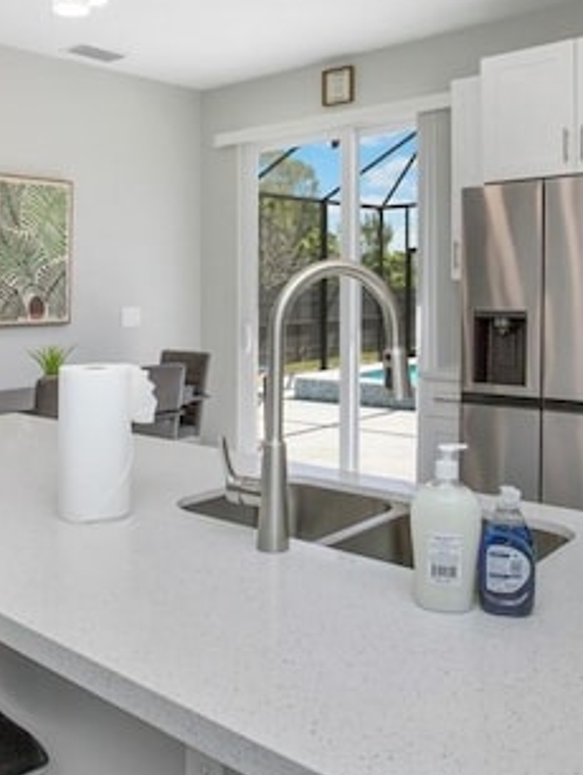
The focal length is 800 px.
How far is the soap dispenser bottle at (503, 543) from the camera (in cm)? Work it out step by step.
Edges: (508, 485), (504, 616)
Physical span ≈ 16.7 cm
Span in the image = √((508 - 504)² + (616 - 485)²) = 131 px
Distance = focal length · physical span / span in the image = 800 · 16.7 / 131 = 102.0 cm
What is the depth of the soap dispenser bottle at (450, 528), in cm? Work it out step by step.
Edges: (445, 443), (445, 613)
Physical span ≈ 22.0 cm
Span in the image = 613 - 443 = 170 px
Distance = focal length · physical span / span in the image = 800 · 22.0 / 170 = 103.5 cm
